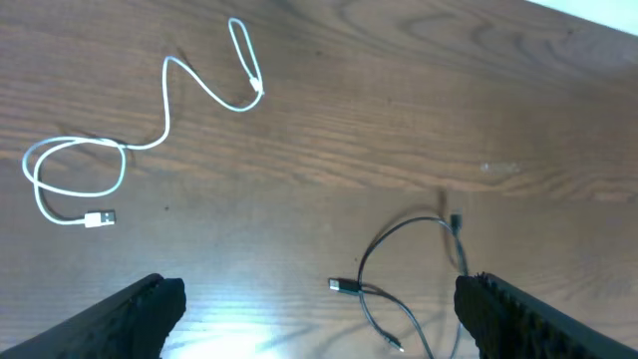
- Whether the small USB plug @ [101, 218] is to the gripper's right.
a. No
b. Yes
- a
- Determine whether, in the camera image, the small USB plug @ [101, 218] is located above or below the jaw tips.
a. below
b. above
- b
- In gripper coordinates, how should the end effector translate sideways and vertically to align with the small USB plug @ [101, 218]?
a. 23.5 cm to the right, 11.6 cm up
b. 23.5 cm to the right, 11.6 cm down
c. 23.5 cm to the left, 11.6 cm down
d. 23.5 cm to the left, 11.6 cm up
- c
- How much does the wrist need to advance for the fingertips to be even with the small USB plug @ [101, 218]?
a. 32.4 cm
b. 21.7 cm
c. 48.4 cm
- b
